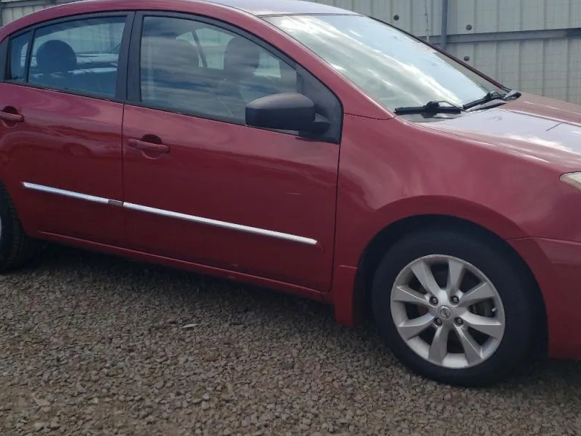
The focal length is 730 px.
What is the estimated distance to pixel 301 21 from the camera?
361 cm

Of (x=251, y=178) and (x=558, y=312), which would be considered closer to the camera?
(x=558, y=312)

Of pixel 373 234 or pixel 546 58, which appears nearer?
pixel 373 234

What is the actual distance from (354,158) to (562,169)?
2.73 ft

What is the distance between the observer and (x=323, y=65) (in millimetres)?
3229

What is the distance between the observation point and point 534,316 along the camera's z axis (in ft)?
9.17

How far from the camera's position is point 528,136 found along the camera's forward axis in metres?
2.98

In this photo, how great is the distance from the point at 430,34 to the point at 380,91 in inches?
317

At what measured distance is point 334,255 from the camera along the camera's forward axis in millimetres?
3131

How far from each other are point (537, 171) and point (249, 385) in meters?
1.43

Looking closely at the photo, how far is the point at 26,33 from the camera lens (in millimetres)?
4240

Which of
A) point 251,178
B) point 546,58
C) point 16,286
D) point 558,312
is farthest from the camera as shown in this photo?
point 546,58

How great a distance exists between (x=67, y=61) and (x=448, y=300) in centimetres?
249

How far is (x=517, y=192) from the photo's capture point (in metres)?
2.71

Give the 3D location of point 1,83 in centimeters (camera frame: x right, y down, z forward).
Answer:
(-166, -77, 421)

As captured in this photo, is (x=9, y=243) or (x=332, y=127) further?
(x=9, y=243)

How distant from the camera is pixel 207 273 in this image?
361cm

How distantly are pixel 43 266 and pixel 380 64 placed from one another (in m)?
2.44

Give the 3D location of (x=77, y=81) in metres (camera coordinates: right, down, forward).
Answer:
(-1.15, -0.74, 3.95)

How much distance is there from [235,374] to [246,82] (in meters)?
1.34

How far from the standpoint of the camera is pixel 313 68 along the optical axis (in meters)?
3.22

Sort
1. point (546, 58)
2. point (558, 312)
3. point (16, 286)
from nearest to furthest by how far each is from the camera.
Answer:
point (558, 312), point (16, 286), point (546, 58)

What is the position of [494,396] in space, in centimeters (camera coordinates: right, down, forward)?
(81, 71, 290)
